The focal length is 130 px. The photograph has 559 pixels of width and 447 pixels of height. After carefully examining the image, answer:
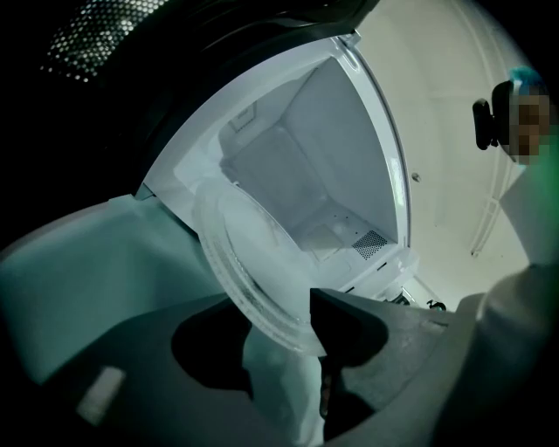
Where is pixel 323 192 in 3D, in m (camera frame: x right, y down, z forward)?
(0.136, -0.099, 0.401)

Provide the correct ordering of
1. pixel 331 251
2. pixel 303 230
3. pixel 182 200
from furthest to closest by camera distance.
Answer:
pixel 303 230
pixel 331 251
pixel 182 200

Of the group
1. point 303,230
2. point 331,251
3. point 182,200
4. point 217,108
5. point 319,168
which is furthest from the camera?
point 303,230

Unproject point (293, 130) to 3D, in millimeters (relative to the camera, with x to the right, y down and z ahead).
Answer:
(30, -229, 283)

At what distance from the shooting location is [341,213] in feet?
1.090

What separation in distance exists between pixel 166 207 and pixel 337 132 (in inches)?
9.30

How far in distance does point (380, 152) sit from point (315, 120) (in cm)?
12.5

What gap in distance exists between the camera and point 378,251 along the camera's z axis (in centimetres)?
20.4

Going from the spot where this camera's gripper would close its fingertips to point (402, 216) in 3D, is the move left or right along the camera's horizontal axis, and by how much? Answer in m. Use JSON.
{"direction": "right", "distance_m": 0.176}

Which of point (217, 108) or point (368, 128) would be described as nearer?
point (217, 108)

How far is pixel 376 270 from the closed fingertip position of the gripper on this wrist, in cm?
19.7

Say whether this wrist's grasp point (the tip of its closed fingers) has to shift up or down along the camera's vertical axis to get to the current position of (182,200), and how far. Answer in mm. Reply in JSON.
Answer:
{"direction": "up", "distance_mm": 74}

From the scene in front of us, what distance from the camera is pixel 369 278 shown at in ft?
0.694

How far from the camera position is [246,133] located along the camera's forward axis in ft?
0.832

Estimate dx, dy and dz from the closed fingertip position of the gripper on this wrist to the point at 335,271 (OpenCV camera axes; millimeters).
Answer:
(98, 39, 126)

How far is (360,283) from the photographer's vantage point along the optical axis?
21.1 centimetres

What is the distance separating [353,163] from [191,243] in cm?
24.5

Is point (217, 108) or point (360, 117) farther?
point (360, 117)

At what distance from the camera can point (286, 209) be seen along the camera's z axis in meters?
0.410

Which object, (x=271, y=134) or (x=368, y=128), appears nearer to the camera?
(x=368, y=128)

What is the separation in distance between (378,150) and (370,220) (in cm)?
17.1

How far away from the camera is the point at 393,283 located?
0.613 feet

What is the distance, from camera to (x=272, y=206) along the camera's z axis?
399 mm

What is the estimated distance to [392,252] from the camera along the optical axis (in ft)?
0.639

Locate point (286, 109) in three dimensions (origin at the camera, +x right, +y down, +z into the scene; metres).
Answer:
(0.010, -0.223, 0.209)

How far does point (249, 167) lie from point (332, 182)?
224 millimetres

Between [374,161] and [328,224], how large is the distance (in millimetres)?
218
